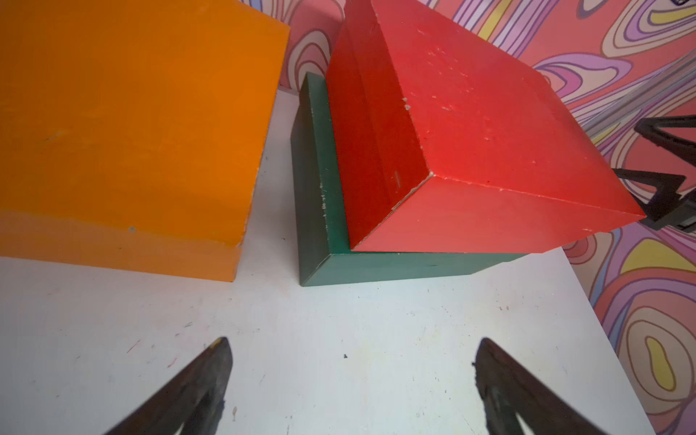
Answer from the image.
**Question:** Under 14 in from my fingertips to the green shoebox? Return a boolean.
**Answer:** true

**Question:** Tell me the gap between the fingertips and the orange box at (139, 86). In inches, please. Digits only.
**Answer:** 10.9

